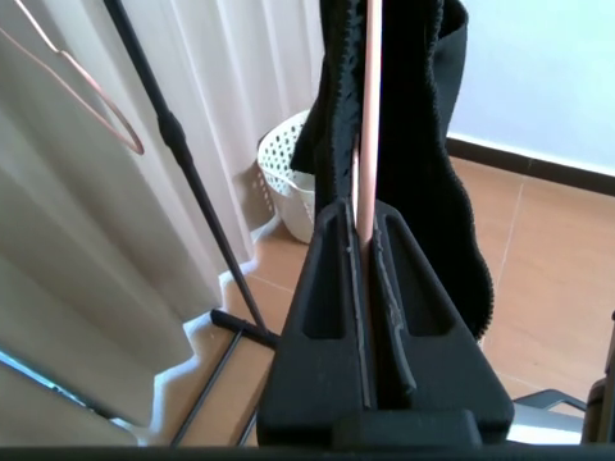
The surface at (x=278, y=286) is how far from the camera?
About 143 cm.
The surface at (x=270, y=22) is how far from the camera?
About 114 cm.
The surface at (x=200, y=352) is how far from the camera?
About 131 cm.
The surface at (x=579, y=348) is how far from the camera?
About 114 cm.
